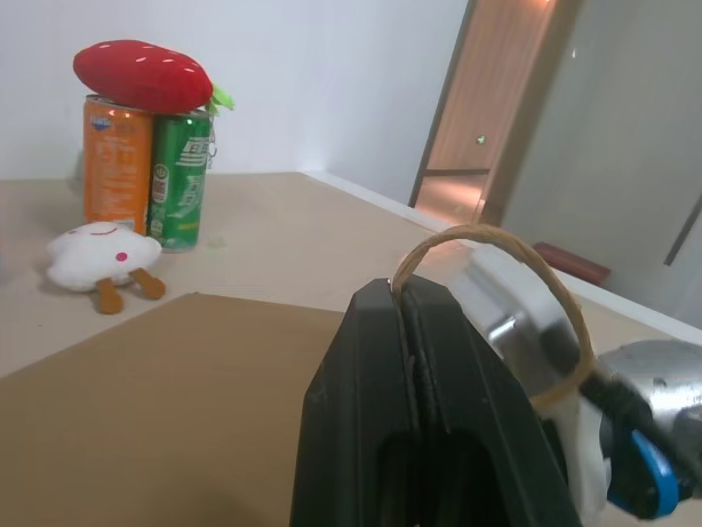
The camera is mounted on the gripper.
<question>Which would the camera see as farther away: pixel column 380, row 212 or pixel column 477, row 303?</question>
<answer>pixel column 380, row 212</answer>
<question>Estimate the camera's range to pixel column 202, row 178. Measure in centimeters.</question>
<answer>approximately 47.4 centimeters</answer>
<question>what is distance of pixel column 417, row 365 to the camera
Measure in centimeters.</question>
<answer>approximately 6.5 centimeters</answer>
